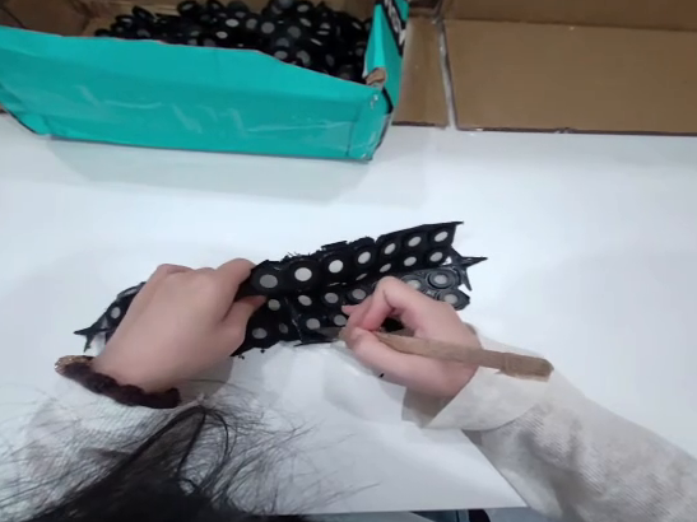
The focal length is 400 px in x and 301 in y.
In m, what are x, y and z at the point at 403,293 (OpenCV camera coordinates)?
(0.031, 0.025, 0.228)

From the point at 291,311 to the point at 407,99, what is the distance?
0.300 meters

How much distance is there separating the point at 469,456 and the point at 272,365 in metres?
0.159

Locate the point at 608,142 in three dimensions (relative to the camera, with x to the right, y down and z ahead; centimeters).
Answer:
(24.2, -14.0, 42.1)

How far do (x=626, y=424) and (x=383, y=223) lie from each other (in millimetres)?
254

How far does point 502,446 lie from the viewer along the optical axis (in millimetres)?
225

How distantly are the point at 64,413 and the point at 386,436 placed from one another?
0.615 ft

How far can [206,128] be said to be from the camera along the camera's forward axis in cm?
34.6

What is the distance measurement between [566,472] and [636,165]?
0.366 metres

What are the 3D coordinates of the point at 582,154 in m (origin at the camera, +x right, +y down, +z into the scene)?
(0.214, -0.125, 0.411)

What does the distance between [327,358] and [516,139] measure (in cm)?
32.1

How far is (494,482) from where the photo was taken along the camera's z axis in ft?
0.754

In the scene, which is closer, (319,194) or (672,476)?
(672,476)

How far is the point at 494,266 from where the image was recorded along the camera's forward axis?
33.2 centimetres

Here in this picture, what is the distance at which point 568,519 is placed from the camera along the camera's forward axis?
215 millimetres

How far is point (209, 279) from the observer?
8.83 inches

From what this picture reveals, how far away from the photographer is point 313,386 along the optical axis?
26.5 centimetres

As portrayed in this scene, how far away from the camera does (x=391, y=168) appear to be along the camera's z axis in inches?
15.08

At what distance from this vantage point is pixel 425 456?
0.237 metres
